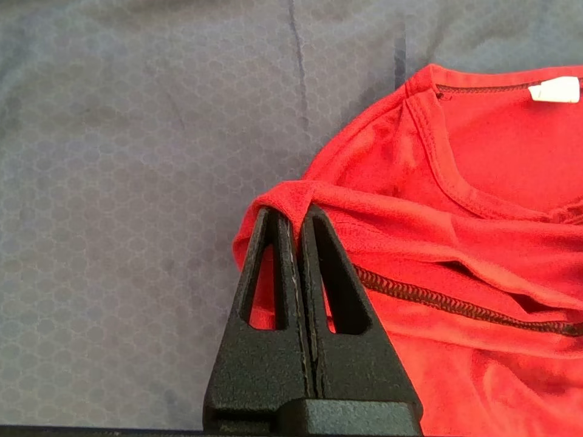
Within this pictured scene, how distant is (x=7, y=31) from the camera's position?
16.6cm

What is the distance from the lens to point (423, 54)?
0.240 m

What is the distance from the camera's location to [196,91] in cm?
19.2

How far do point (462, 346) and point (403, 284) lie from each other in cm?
4.3

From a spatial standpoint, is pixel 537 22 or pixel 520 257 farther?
pixel 537 22

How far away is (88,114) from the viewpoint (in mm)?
173

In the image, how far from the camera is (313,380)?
78 millimetres

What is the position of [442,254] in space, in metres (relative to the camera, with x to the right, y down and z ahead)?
(0.065, 0.016, 0.179)

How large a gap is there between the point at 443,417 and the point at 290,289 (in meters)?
0.143

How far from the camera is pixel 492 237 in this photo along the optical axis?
0.696 ft

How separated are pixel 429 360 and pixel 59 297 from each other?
170 millimetres

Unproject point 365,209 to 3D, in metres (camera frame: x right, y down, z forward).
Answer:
(0.030, -0.004, 0.168)

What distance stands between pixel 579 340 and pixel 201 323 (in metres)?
0.189

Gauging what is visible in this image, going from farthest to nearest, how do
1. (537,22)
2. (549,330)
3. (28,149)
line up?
1. (537,22)
2. (549,330)
3. (28,149)

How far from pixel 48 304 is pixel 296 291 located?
12.5cm

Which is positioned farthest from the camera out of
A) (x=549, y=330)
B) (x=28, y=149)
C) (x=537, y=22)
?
(x=537, y=22)

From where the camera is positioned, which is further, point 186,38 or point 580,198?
point 580,198

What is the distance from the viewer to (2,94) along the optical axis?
16.2 centimetres

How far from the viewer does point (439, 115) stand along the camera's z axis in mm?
217

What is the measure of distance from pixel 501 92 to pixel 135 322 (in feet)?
0.769

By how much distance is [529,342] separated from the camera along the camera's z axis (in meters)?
0.199

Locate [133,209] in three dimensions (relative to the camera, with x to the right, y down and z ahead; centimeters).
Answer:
(-7.2, -0.4, 17.5)

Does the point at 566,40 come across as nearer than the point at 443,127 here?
No
